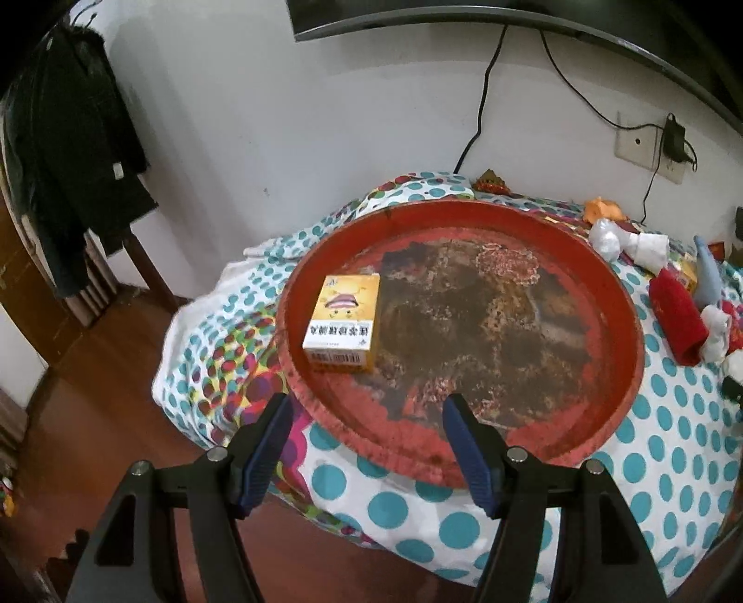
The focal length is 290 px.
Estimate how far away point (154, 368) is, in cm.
109.6
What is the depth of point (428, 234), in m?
0.34
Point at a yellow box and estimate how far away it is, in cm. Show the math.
Location: (342, 320)
Opposite edges: (311, 315), (375, 321)
Size in the image = √((375 - 311)² + (321 - 315)²) = 64 px
Real size ≈ 5.2 cm
Depth = focal length × real size / size in the image = 290 × 5.2 / 64 = 23.6 cm
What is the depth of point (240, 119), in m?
0.48
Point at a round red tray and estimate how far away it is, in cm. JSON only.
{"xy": [488, 334], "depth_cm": 22.6}
